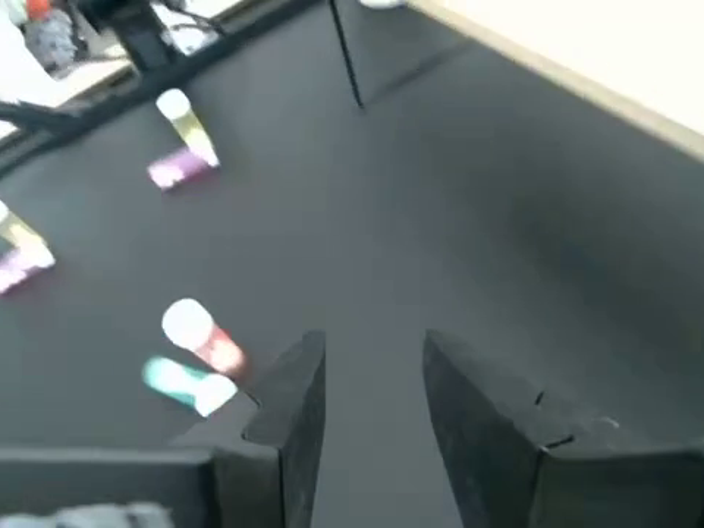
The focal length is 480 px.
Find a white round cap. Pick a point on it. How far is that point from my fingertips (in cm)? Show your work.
Where the fingertips would meet: at (373, 347), depth ≈ 10.9 cm
White round cap: at (187, 320), depth ≈ 29.4 cm
Ahead = object depth − fingertip depth = 29.4 − 10.9 = 18.5 cm
Right of the fingertips ≈ -9.8 cm
Down from the fingertips ≈ 1.5 cm
Distance = √(ahead² + right² + down²) = √(18.5² + (-9.8)² + 1.5²) = 21.0 cm
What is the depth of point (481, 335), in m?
0.297
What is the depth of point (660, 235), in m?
0.299
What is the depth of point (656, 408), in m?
0.247
